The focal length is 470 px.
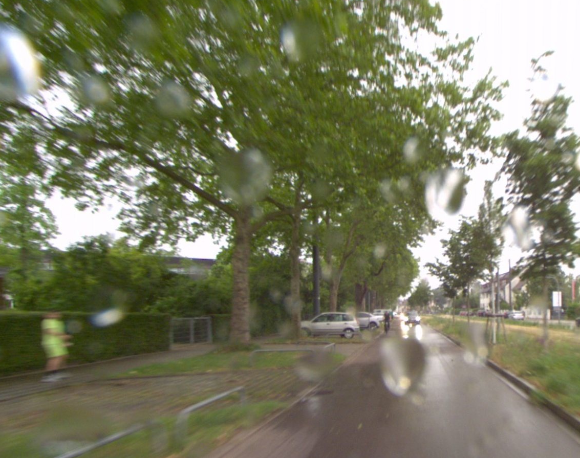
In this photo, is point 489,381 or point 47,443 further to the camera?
point 489,381

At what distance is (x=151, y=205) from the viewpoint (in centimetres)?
2074

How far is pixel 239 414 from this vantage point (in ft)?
23.5

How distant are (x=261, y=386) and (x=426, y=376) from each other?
4004mm

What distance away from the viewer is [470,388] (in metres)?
8.84

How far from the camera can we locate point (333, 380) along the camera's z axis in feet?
38.3

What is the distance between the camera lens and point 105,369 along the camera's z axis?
14353 mm

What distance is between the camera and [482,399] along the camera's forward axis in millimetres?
7712

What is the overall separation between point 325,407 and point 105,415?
3628 millimetres

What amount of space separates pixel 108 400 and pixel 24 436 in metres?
2.57

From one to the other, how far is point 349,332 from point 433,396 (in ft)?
52.5

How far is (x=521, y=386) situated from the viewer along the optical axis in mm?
8034

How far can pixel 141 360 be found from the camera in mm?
17199

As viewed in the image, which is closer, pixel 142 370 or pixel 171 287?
pixel 142 370

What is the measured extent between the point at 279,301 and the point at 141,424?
26.3m

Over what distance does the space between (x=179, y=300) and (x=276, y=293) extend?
27.4 feet

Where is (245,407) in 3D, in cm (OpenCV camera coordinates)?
(-76, 326, 866)

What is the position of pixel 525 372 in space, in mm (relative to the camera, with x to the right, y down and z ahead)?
(5267, 3146, 9253)

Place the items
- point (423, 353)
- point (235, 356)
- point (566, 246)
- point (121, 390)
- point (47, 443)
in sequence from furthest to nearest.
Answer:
point (423, 353)
point (235, 356)
point (121, 390)
point (566, 246)
point (47, 443)

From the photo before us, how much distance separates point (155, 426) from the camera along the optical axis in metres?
7.51

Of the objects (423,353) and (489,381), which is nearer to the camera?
(489,381)

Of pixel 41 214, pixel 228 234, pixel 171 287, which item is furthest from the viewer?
pixel 41 214

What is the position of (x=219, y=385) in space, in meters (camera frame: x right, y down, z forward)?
(-1.56, 3.65, 11.27)
